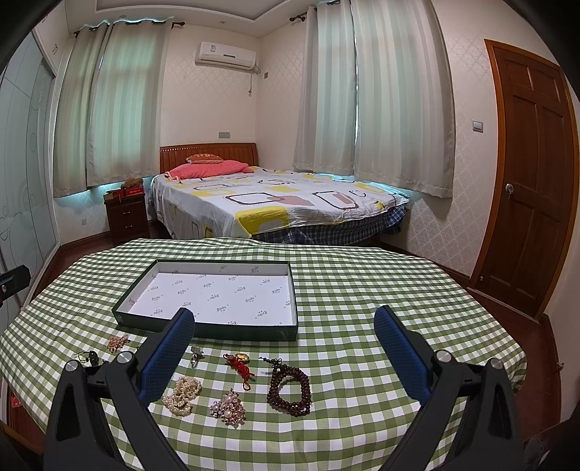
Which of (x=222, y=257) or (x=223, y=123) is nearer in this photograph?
(x=222, y=257)

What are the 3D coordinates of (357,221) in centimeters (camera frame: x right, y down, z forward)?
(41.8, -15.2, 118.0)

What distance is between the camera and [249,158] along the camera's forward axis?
293.2 cm

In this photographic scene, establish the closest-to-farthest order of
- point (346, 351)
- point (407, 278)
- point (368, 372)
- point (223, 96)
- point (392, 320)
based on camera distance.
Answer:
point (392, 320) < point (368, 372) < point (346, 351) < point (407, 278) < point (223, 96)

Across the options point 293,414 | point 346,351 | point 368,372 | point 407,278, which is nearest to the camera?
point 293,414

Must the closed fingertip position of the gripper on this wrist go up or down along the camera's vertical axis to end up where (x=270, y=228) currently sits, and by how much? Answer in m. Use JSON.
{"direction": "up", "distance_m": 0.113}

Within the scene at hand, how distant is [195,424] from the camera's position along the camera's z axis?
183 millimetres

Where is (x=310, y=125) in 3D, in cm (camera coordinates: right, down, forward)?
(29.2, -126.8, 202.9)

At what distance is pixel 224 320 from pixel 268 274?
0.175m

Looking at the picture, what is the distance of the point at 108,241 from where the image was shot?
75.23 inches

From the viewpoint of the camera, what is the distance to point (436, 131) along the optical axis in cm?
112.2

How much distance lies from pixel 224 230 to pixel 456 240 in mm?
1601

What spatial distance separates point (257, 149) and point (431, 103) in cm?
240.0

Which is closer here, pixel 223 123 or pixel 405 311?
pixel 405 311

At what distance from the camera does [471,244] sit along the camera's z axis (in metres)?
1.187

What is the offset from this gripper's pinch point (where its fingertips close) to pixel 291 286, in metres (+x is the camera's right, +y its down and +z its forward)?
(0.016, 0.036, 0.295)

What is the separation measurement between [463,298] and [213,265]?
24.55 inches

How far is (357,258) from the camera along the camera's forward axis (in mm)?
607

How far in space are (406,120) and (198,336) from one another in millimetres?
1836

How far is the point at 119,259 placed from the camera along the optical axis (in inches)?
21.77

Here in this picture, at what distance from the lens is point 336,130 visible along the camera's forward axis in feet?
5.984

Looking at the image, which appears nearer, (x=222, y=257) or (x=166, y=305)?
(x=166, y=305)

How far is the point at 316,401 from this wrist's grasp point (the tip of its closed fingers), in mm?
185

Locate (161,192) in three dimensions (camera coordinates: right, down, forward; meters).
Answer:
(-1.103, -0.513, 1.762)

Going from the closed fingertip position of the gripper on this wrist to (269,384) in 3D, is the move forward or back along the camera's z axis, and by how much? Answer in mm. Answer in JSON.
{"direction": "forward", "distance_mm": 123}

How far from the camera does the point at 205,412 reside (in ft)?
0.661

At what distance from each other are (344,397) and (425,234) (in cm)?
168.8
